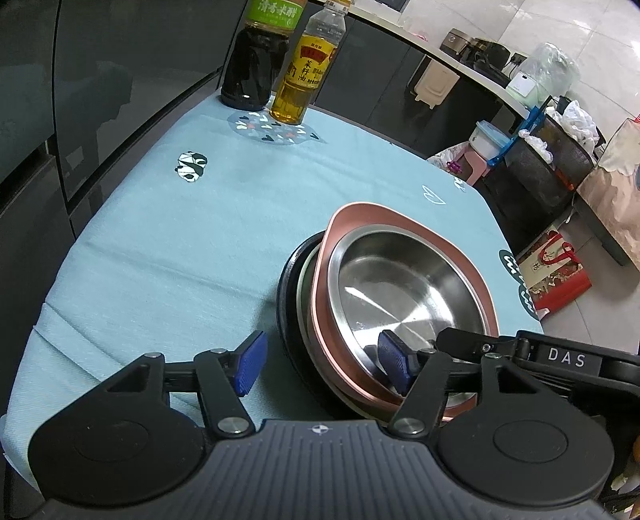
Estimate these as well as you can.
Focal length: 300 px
The spot at (472, 50) is how far from the spot at (236, 315) in cm?
200.7 cm
does the spot at (506, 233) sit further than 200 cm away from the lens
Answer yes or no.
no
What's the camera depth reading for the spot at (472, 50) in cm?
129.1 cm
Depth to the spot at (514, 52), please. In cm, please.
134.9 cm
For this image, determine the depth of the spot at (503, 407). In cm, please.
5.9 cm
I need the actual distance from the spot at (506, 233) to the spot at (265, 190), not the on-screen one. In cm, please.
119.4 cm
I'd like the distance from the camera to the spot at (367, 101). In cm, please.
159.6 cm
camera to the spot at (236, 315) distance pls
In cm, please.
20.9 cm
